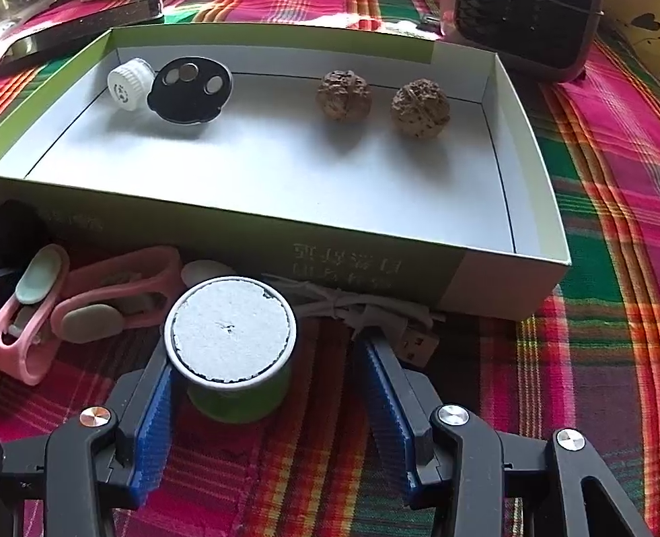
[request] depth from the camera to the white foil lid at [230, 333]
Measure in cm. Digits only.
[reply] 10.3
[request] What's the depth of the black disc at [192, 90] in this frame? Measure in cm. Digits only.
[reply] 19.1
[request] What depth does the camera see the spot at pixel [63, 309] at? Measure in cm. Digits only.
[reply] 11.2
